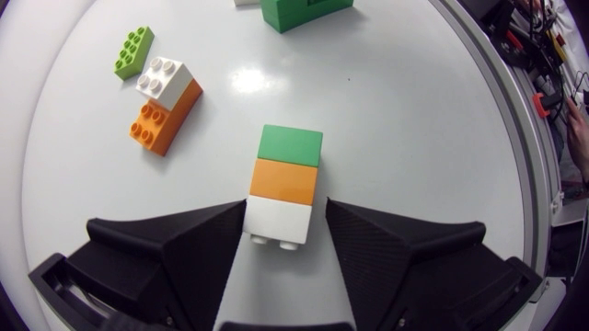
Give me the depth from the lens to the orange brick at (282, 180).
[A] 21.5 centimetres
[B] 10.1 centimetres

[B] 10.1 centimetres

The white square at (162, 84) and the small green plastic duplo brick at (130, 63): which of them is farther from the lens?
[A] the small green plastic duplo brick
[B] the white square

[A] the small green plastic duplo brick

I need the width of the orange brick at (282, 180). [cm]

1.8 centimetres

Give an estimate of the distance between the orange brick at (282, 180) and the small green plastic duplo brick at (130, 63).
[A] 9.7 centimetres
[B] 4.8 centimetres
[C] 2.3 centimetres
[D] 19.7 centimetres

[D] 19.7 centimetres

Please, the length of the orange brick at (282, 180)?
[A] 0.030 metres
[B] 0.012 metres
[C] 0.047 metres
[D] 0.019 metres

[A] 0.030 metres

